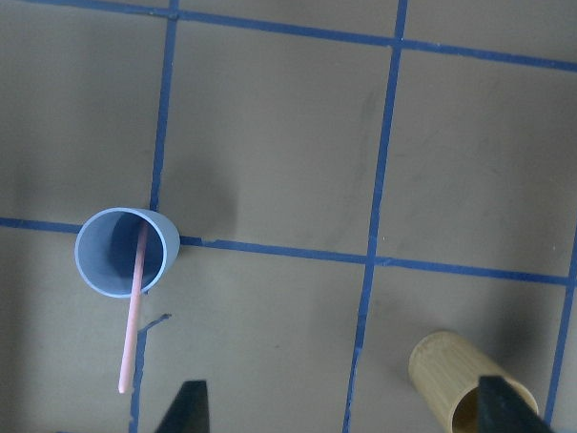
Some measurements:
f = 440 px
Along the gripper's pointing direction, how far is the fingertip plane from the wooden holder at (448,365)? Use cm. 26.2
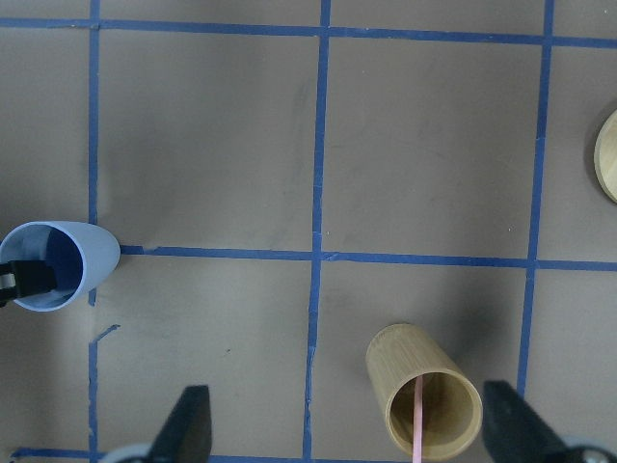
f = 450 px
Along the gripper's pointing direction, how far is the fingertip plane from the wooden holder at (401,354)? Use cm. 24.9
